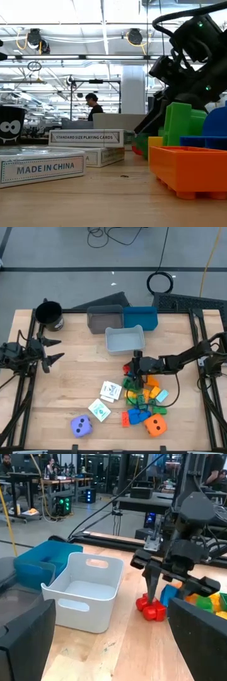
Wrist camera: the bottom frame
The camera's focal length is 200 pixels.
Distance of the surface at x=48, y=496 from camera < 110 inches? no
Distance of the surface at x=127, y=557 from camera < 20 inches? no
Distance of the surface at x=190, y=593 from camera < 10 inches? no
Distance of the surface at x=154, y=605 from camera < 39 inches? yes
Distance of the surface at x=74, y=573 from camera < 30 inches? yes
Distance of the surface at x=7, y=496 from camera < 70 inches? no
